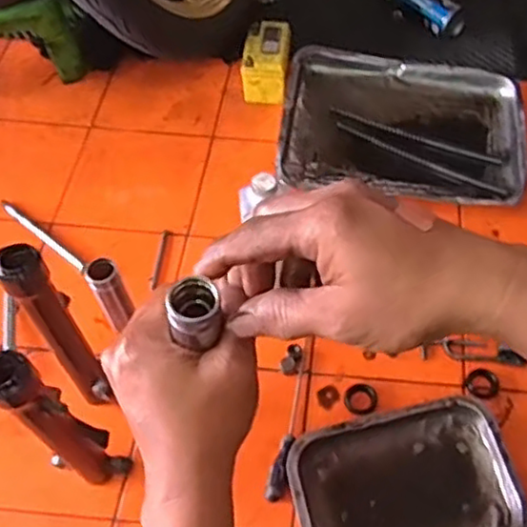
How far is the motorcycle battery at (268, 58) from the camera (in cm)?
111.1
